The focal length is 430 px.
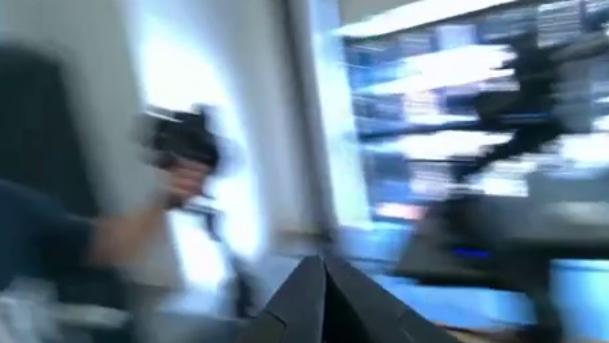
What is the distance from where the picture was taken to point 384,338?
0.063m

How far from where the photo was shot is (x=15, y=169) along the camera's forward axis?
1770mm

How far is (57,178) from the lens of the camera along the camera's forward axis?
1.912 metres

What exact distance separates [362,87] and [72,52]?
70.22 inches

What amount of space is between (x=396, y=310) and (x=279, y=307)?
2.0 cm

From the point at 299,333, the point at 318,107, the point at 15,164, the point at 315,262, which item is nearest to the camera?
the point at 299,333

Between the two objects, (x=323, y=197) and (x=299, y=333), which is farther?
(x=323, y=197)

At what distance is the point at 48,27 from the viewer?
6.567ft

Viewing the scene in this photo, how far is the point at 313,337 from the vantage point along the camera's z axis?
0.207ft

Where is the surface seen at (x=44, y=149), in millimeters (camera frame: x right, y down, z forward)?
(-1170, -99, 1888)

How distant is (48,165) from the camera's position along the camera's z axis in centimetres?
188.6

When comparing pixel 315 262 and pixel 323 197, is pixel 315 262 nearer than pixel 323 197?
Yes

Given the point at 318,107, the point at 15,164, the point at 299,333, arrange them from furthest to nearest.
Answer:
the point at 318,107
the point at 15,164
the point at 299,333

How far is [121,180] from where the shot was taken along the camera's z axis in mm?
2168

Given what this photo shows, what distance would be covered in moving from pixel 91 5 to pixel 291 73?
4.236 feet

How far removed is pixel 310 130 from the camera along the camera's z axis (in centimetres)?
299.4

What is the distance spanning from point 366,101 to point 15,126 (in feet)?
6.806

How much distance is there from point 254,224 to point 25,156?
4.830ft

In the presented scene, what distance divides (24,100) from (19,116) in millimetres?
79

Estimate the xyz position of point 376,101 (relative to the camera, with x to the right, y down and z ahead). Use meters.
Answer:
(0.488, -0.469, 2.995)

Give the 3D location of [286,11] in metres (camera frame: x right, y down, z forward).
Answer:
(-0.125, -1.077, 2.980)

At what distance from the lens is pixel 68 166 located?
1.962 metres

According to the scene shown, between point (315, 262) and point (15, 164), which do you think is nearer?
point (315, 262)
